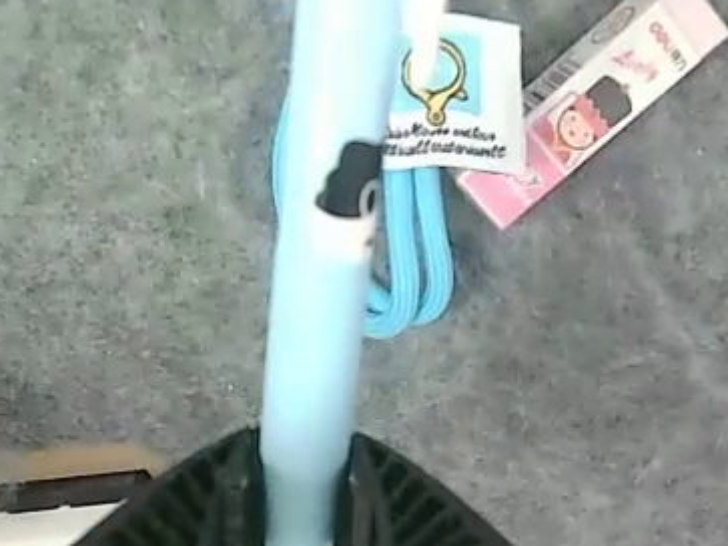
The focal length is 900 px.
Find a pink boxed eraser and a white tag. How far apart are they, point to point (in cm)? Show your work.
Pink boxed eraser: at (660, 29), depth ~ 18.0 cm
White tag: at (460, 123), depth ~ 18.3 cm
Difference in the image plane ~ 4.3 cm
Depth difference = 18.3 - 18.0 = 0.3 cm
Straight-line distance = sqrt(difference in the image plane**2 + depth difference**2) = sqrt(4.3**2 + 0.3**2) = 4.3 cm
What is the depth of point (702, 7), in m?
0.179
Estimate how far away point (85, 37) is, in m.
0.186
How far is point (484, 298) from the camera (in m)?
0.210
